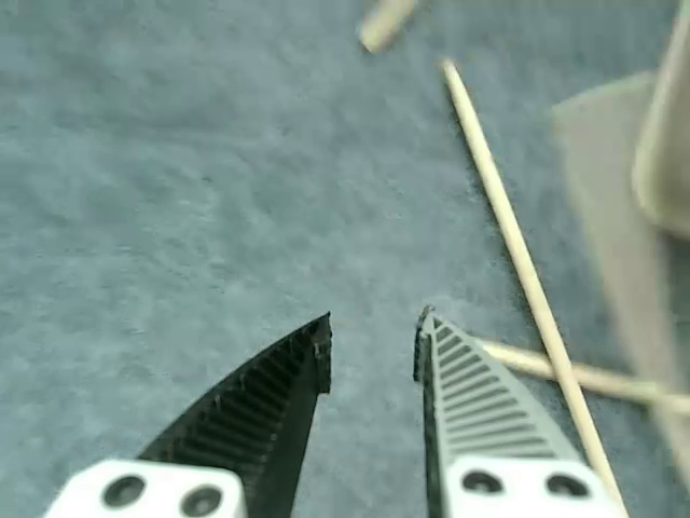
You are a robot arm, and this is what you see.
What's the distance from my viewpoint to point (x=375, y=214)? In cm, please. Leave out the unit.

17.9

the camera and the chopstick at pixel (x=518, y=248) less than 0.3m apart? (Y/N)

Y

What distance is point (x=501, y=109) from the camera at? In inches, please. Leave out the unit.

6.8

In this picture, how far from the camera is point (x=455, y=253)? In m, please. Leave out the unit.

0.177

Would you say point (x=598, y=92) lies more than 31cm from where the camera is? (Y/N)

N

